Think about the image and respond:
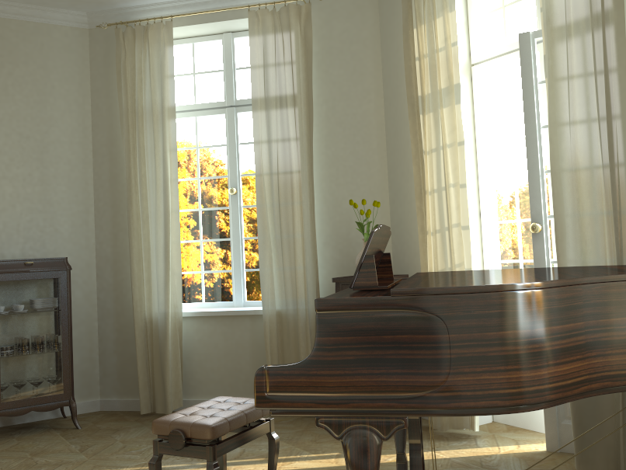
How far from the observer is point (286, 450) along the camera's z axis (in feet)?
15.4

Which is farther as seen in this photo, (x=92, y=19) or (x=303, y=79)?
(x=92, y=19)

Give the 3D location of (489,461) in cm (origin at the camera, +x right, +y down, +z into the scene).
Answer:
(108, 138, 428)

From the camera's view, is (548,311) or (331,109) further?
(331,109)

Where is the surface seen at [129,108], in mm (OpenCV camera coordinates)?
(-1611, -1110, 5981)

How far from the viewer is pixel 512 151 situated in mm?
4995

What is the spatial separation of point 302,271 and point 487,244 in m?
1.49

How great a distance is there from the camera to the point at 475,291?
8.02 ft

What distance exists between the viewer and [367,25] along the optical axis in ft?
18.9

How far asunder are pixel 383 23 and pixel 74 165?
301cm

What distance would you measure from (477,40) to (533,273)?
107 inches

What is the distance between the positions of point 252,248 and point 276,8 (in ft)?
7.01

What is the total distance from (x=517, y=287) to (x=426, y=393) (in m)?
0.50

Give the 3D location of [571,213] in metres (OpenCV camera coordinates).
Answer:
(1.48, -0.13, 3.98)

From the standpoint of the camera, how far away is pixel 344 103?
578cm

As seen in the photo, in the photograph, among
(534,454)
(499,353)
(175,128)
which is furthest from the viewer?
(175,128)

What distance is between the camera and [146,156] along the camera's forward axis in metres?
5.99

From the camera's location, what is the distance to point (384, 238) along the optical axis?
11.1 feet

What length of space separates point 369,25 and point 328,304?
3.82 metres

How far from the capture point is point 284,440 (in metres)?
4.94

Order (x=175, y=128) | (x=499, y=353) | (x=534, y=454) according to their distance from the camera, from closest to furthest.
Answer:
(x=499, y=353), (x=534, y=454), (x=175, y=128)

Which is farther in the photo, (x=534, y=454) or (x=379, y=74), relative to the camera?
(x=379, y=74)

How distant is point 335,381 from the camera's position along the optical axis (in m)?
2.52
